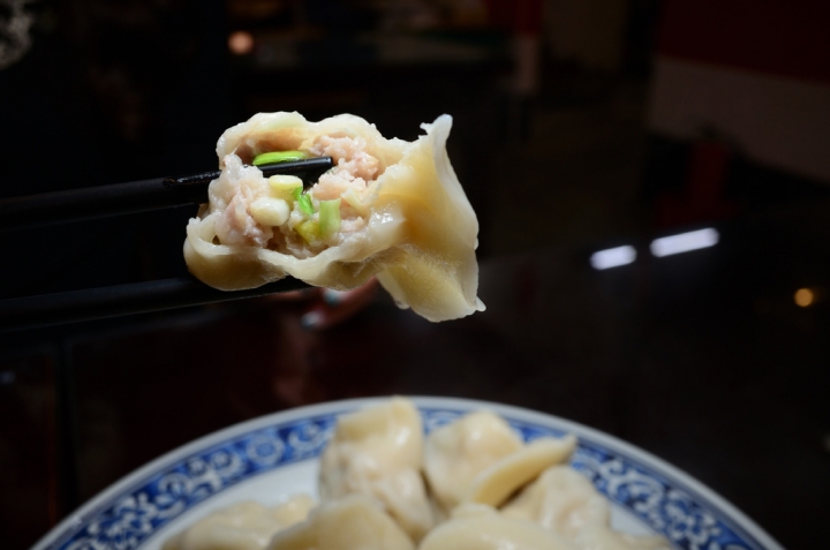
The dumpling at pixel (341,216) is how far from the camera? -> Roughly 16.3cm.
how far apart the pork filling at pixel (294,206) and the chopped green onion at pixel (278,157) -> Looks like 0.9cm.
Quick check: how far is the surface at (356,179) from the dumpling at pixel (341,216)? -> Somewhere around 0.8cm.
